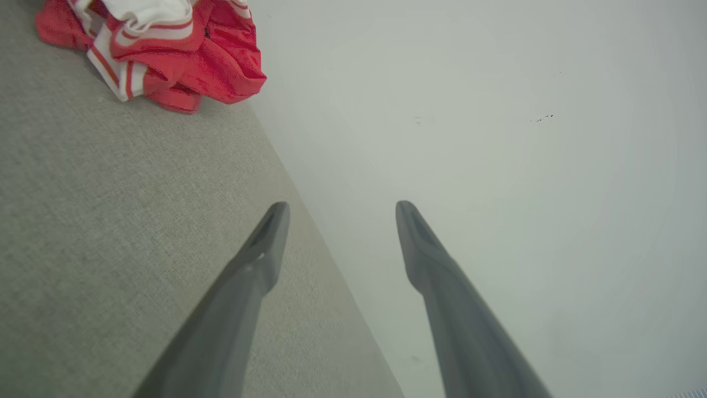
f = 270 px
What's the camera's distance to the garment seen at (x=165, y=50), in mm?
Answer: approximately 202 mm
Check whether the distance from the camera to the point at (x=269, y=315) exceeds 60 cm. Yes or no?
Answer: no
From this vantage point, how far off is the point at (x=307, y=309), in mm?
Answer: approximately 328 mm
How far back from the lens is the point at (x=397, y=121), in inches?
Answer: approximately 24.3 in
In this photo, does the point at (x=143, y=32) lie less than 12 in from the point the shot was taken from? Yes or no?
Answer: yes
